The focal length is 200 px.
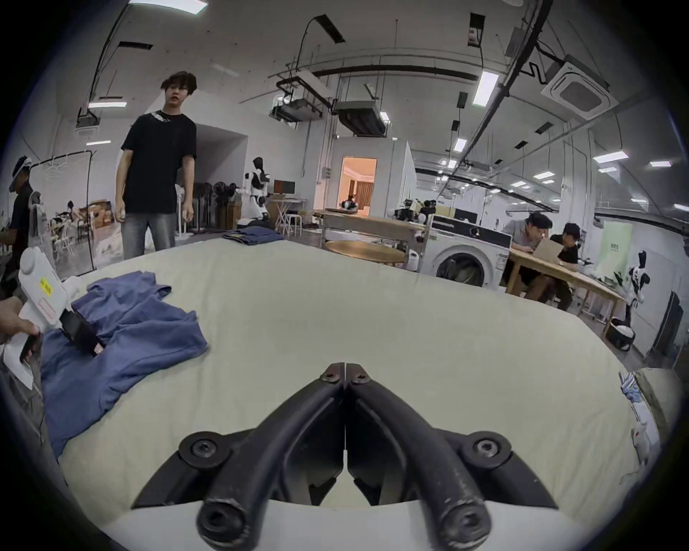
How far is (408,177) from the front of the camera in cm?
627.0

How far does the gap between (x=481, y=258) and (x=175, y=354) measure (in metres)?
1.50

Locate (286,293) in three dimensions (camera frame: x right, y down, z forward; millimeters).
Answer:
(-145, 45, 501)

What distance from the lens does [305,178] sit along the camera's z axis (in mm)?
5677

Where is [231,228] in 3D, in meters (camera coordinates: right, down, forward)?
(-2.641, -1.109, 4.241)

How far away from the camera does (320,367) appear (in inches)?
11.36

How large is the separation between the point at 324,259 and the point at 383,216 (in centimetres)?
556.4

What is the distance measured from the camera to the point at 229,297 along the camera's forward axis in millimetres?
429

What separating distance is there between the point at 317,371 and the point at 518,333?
558 mm

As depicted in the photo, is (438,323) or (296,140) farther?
(296,140)

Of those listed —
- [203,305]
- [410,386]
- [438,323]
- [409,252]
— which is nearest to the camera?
[410,386]

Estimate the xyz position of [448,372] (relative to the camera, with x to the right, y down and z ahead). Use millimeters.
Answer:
(181, 168, 298)

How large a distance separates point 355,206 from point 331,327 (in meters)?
3.45

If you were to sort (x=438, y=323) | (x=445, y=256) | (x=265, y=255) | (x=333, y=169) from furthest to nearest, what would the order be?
(x=333, y=169)
(x=445, y=256)
(x=265, y=255)
(x=438, y=323)

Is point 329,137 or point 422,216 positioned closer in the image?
point 422,216

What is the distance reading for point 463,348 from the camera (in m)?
0.36

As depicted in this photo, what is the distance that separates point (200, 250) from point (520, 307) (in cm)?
133.6

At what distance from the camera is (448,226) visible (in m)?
1.18

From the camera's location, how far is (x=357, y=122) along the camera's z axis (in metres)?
4.45

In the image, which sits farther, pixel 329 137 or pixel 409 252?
pixel 329 137

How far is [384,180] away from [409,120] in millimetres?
3722

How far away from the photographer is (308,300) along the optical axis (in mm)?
485

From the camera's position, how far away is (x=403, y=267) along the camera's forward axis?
1.64m
